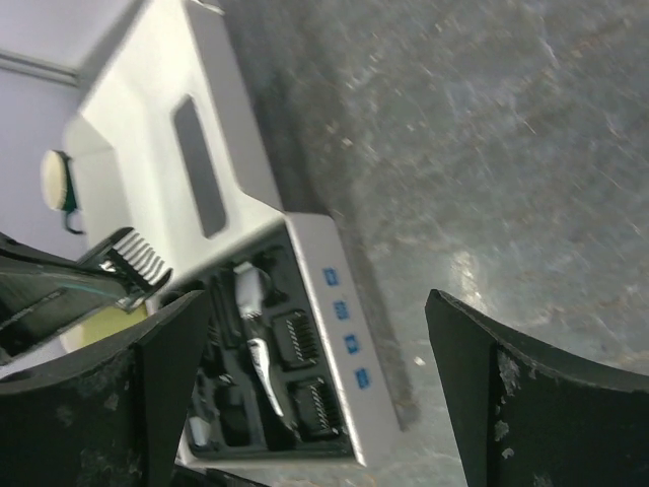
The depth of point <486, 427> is 96mm.
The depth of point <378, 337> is 354mm.
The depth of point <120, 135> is 505mm.
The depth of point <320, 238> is 354mm.
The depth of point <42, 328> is 255mm.
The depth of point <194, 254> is 427mm.
